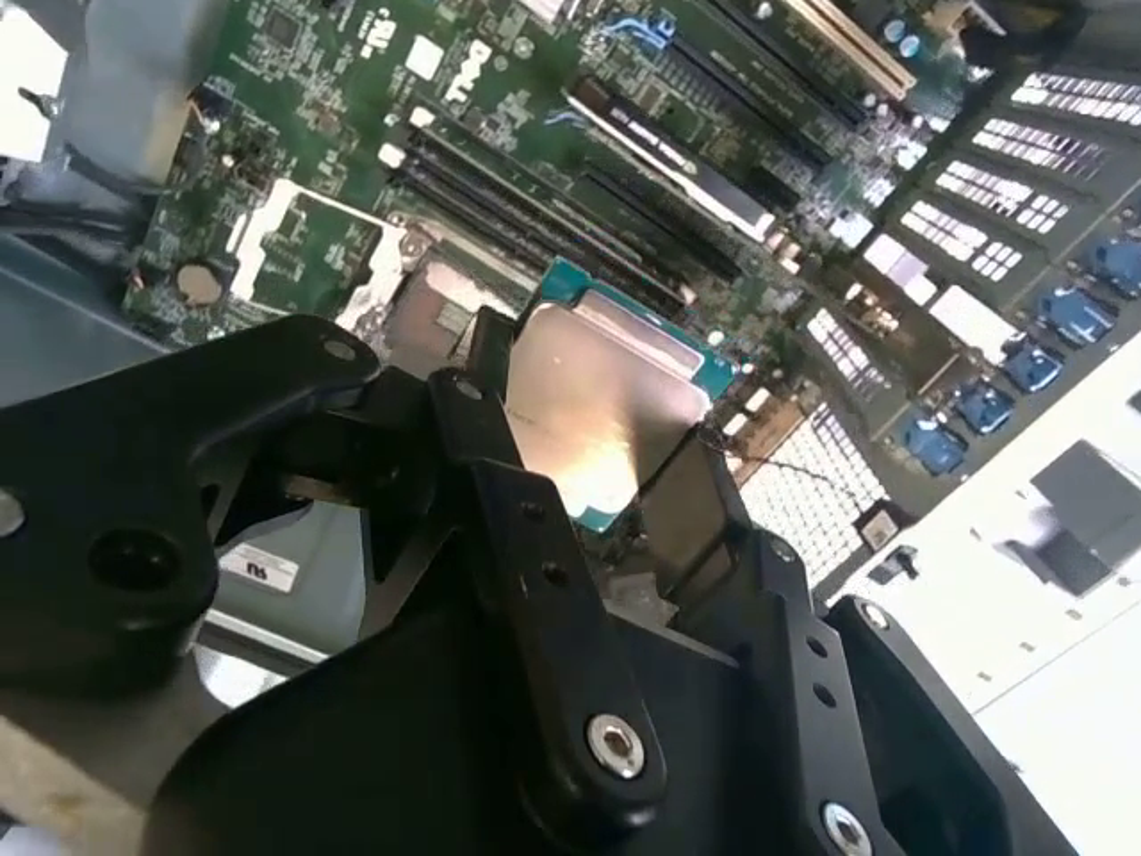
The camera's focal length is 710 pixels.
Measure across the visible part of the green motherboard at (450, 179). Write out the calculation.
True span ~ 33.2 cm
Opposite edges: (172, 179), (897, 179)
Span in the image = 897 - 172 = 725 px
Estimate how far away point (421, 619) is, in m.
0.076
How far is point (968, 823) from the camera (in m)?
0.085
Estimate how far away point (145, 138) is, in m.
0.324
